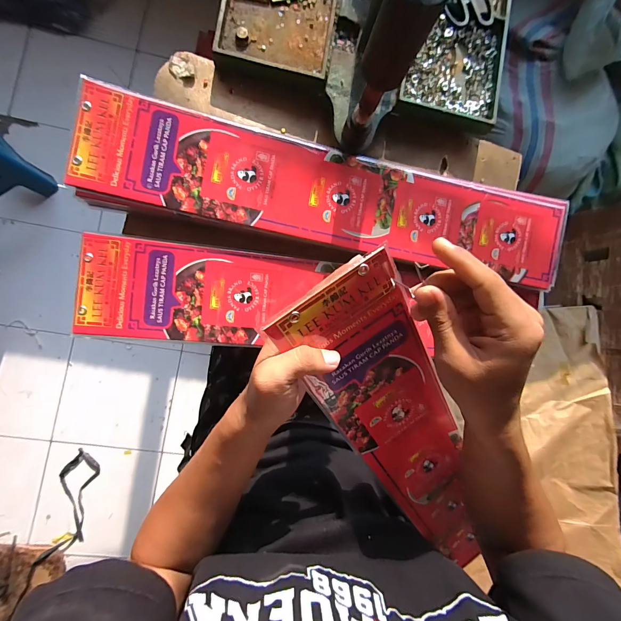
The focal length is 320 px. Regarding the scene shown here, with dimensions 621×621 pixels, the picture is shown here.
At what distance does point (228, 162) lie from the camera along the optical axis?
0.357 m

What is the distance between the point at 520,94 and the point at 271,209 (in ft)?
3.387

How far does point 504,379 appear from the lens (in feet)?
0.718

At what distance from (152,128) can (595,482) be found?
1572 mm

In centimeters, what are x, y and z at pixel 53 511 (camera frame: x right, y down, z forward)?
(-80.0, 62.4, 100.2)

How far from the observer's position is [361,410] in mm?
307

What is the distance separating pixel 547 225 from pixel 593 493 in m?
1.202

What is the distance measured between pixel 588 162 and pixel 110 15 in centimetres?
169.9

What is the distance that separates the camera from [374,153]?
0.421m

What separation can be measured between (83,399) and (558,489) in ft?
5.333

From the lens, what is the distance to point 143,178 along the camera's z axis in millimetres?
338

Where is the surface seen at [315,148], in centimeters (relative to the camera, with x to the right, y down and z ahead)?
(0.6, -18.9, 37.5)

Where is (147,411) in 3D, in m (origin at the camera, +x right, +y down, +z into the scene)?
(-0.524, 0.324, 1.032)

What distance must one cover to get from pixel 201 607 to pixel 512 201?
1.702ft

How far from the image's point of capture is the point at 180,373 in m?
1.055

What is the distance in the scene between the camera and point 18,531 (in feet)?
3.214

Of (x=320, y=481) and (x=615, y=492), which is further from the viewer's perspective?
(x=615, y=492)

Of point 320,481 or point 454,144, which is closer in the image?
point 320,481

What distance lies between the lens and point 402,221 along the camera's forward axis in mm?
392

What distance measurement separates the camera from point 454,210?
0.401 metres

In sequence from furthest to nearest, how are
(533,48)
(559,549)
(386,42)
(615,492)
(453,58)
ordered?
(615,492) > (533,48) > (453,58) > (559,549) > (386,42)

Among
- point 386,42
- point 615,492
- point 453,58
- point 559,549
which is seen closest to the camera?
point 386,42

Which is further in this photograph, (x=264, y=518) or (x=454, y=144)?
(x=454, y=144)
